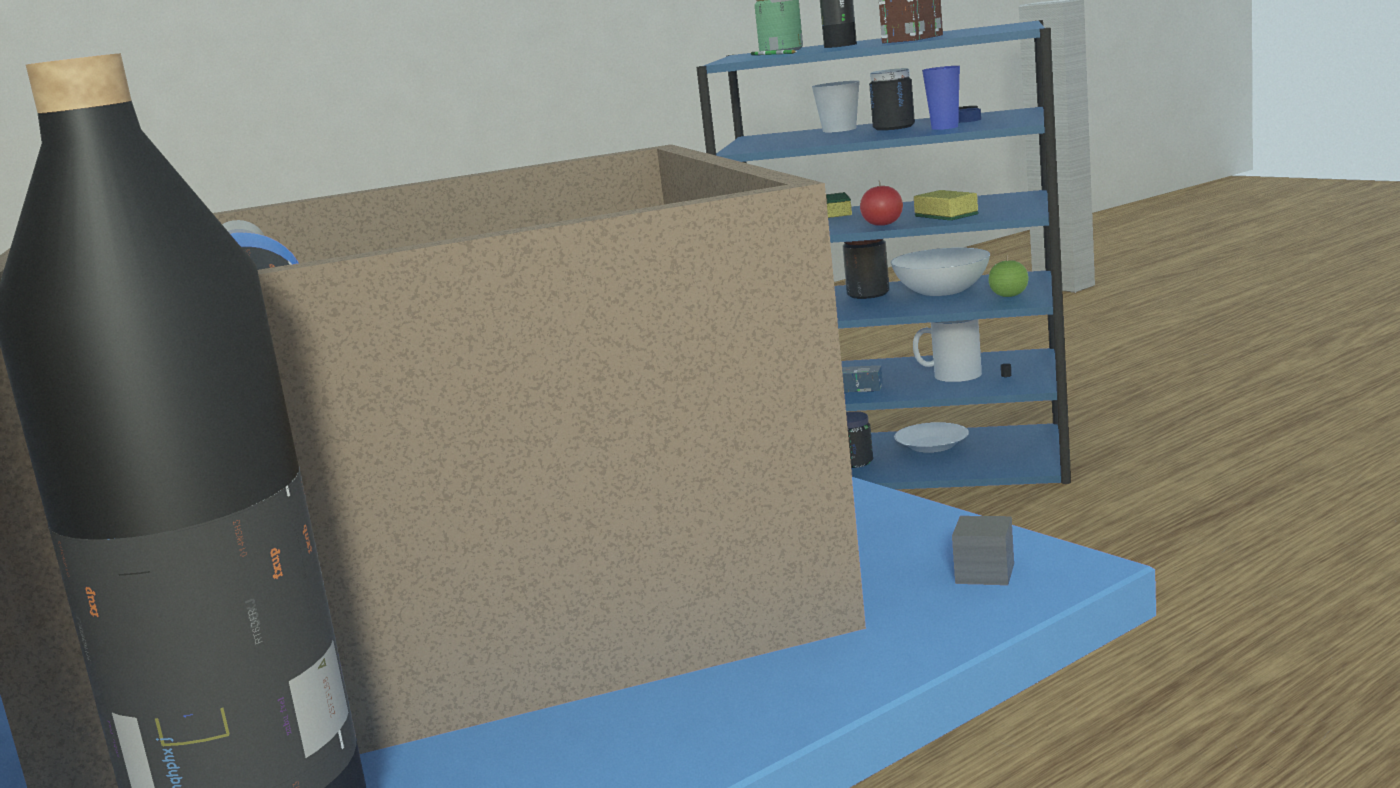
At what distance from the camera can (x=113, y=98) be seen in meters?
0.459

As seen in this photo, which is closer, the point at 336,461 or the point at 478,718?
the point at 336,461

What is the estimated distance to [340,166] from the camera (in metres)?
3.422

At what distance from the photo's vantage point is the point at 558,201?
833 millimetres

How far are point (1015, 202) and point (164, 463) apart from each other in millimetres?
2242

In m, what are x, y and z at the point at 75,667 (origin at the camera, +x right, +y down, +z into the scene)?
(-0.260, 0.114, 0.572)

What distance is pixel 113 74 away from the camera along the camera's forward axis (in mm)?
459

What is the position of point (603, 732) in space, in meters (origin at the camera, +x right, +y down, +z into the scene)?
(-0.043, 0.150, 0.610)

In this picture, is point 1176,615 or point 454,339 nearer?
point 454,339

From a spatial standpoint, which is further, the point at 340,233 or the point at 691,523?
the point at 340,233

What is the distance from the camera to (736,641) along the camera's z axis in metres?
0.658

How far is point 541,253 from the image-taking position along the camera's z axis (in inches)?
23.09

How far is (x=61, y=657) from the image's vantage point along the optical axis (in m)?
0.569

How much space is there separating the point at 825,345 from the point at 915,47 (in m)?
1.797

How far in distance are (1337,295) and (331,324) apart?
3.428 meters

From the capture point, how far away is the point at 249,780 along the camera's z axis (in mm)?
494

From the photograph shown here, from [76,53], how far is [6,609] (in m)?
2.852
